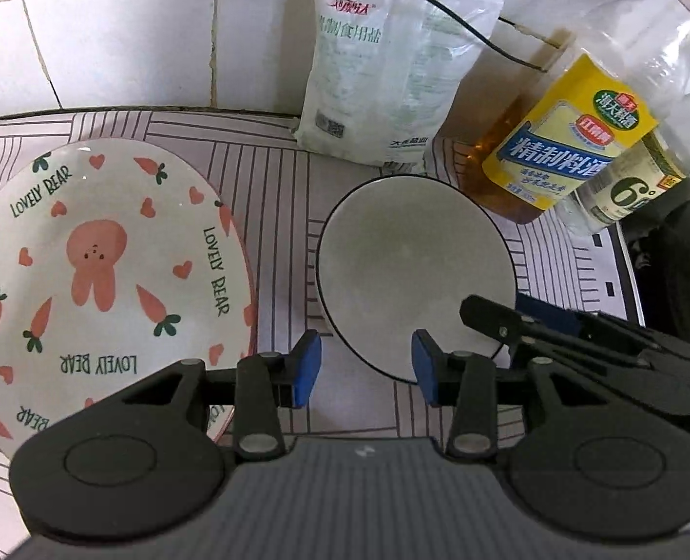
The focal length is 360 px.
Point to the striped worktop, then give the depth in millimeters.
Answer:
(279, 206), 244 millimeters

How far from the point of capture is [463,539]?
4.1 centimetres

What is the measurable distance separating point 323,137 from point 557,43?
0.192 metres

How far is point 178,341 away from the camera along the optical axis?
18.0 centimetres

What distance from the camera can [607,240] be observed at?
0.331 metres

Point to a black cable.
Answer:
[461,21]

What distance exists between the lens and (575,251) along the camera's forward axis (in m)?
0.310

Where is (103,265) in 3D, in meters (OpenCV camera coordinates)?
(-0.141, -0.006, 0.179)

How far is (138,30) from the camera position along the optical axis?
174mm

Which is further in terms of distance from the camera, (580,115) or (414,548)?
(580,115)

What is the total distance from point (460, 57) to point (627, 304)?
319 millimetres

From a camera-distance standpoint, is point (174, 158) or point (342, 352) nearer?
point (174, 158)

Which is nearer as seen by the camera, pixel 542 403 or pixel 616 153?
pixel 542 403

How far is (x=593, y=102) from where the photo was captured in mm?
163

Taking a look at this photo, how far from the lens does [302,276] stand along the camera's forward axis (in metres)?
0.234

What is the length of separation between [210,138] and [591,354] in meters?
0.276

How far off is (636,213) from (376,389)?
47.7 centimetres

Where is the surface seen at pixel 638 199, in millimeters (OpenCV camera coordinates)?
(256, -66, 237)

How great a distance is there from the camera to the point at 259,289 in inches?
8.80
